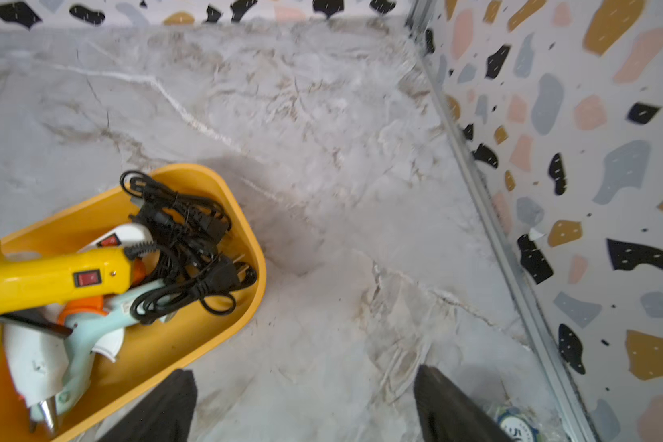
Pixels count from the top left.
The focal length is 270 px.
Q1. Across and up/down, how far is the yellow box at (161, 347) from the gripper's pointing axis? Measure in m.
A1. left: 0.14 metres, down: 0.12 metres

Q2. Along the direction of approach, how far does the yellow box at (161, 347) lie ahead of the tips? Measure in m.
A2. 0.12 metres

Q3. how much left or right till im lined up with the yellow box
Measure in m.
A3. left: 0.14 metres

